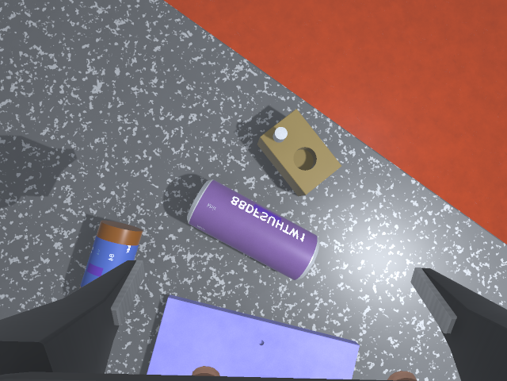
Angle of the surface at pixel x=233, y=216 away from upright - 84 deg
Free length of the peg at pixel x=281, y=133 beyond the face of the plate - 1.5 cm
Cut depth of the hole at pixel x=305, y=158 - 1.4 cm
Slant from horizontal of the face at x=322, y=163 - 0 deg
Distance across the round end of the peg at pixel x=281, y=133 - 1.3 cm
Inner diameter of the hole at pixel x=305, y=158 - 2.5 cm
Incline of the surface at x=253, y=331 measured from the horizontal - 0 deg
